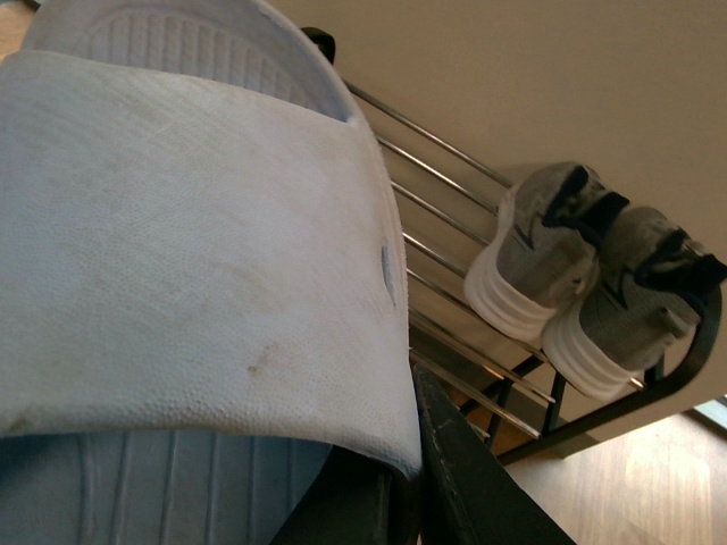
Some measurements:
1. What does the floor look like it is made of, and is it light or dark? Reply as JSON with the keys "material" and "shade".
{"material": "wood", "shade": "light"}
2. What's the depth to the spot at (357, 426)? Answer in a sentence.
I'd estimate 2.6 inches.
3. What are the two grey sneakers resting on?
The grey sneakers are resting on a rack made of metal bars.
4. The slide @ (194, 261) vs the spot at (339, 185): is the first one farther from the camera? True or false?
false
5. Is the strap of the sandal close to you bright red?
No, the sandal's strap is a pale whitish colour, not bright red.
